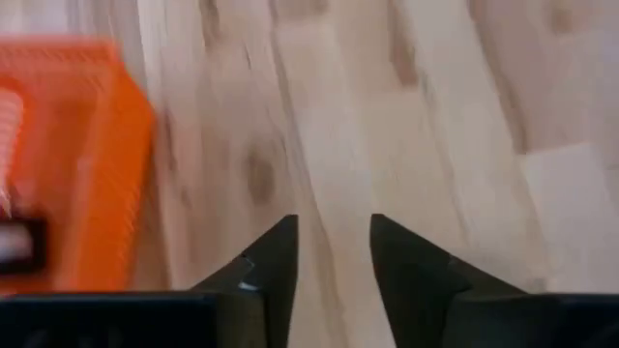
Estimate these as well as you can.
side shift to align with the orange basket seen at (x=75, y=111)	172 mm left
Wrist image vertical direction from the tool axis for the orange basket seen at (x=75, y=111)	up
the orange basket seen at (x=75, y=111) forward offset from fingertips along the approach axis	117 mm
